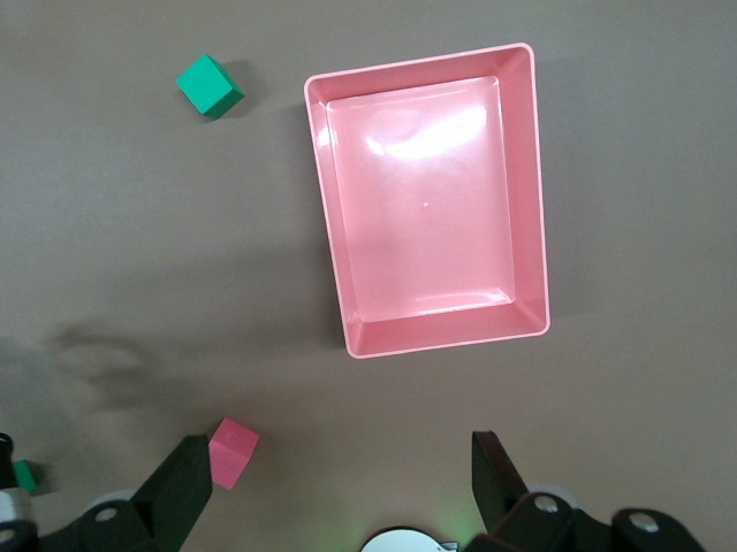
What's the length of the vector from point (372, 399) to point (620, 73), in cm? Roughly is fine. 54
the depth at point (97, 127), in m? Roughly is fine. 0.57
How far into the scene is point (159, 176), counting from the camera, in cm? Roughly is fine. 59
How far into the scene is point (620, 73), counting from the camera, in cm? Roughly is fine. 55
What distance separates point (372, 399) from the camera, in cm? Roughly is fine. 66
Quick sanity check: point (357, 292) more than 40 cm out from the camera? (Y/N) Y
